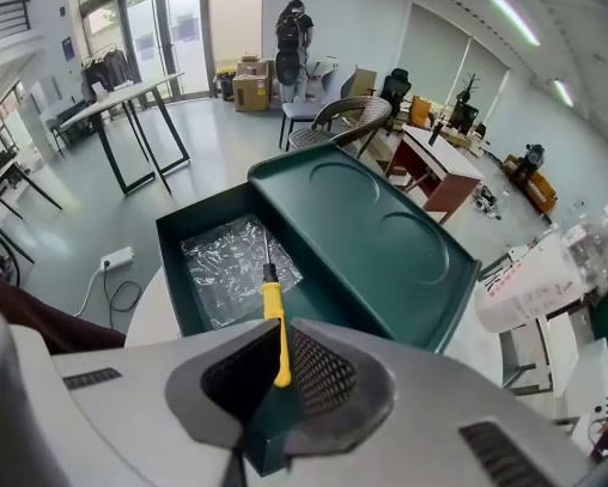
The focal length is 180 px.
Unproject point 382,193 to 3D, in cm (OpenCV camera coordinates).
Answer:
(9.5, -5.9, 20.5)

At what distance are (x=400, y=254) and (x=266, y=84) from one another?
311.1 centimetres

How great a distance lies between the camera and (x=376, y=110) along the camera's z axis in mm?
810

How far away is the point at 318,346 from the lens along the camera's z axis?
3.15 inches

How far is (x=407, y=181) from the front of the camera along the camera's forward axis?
6.037 ft

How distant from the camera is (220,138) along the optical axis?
1792 mm

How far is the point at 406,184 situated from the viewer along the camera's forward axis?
175.2cm

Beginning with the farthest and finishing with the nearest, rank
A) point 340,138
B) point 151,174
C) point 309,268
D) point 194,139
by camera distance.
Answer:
point 194,139 > point 151,174 > point 340,138 > point 309,268

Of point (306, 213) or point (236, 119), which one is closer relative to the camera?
point (306, 213)

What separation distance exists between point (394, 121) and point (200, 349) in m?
4.213

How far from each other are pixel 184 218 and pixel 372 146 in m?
2.596

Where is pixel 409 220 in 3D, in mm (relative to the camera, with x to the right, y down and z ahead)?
(118, -24, 187)

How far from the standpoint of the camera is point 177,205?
1.172 meters

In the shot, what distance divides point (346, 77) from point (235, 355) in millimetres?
1647

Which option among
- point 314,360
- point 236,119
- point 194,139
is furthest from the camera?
point 236,119

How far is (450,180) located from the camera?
947 mm

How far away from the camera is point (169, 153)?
1.430 m

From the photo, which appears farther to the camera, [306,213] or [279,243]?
[279,243]

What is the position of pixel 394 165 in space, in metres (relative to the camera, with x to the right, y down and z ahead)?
(0.836, -0.698, 1.492)

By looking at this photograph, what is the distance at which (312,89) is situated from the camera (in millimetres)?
2274

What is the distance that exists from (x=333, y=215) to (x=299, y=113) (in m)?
1.424

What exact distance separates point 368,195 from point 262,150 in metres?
1.835

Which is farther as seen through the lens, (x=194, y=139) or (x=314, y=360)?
(x=194, y=139)
